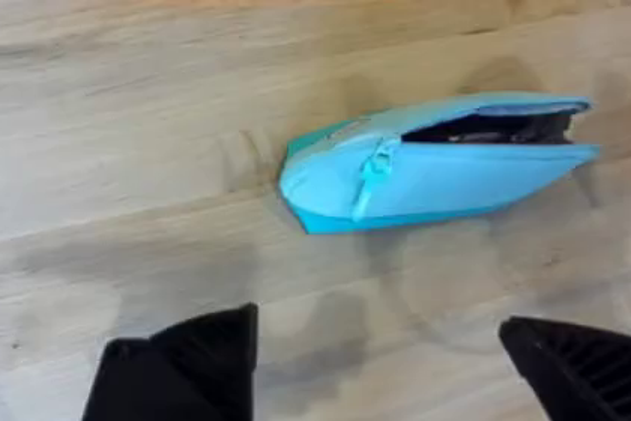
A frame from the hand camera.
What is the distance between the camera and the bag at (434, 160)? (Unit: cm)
35.8 centimetres
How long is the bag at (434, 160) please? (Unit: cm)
21.9 centimetres
